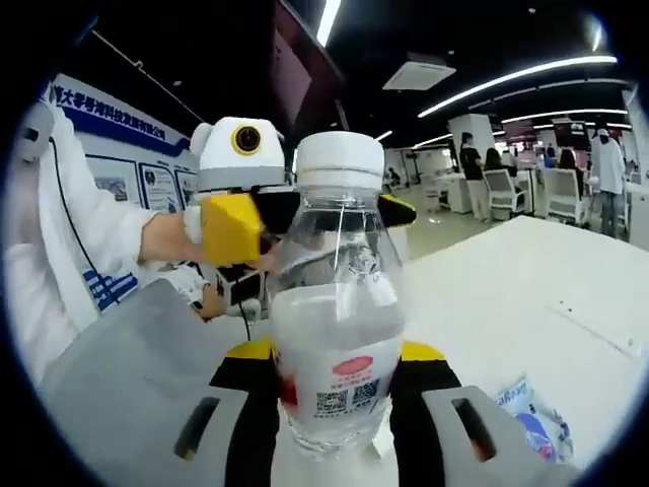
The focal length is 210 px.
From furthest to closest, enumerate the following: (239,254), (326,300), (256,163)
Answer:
(256,163), (239,254), (326,300)

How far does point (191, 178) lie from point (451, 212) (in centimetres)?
478.7

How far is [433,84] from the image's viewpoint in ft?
8.293

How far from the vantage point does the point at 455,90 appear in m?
3.090

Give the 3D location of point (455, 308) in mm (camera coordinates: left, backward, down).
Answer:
(-262, -394, 135)

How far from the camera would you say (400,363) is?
83 millimetres

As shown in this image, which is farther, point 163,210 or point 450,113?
point 450,113

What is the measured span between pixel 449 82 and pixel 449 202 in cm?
265.2

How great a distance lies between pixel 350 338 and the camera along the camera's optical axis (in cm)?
6.4

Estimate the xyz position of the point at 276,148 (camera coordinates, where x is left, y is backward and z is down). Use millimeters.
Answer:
(52, -172, -88)

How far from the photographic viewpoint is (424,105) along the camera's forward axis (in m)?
4.116

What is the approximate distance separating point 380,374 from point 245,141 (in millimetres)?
183

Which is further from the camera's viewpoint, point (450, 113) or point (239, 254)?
point (450, 113)

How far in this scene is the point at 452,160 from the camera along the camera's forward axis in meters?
4.848

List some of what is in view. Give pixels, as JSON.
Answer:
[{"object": "clear water bottle", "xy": [338, 304]}, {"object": "white table", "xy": [527, 294]}]

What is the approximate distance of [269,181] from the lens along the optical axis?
0.572 ft

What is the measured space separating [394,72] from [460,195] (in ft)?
8.422

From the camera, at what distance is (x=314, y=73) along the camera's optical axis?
39.7 centimetres
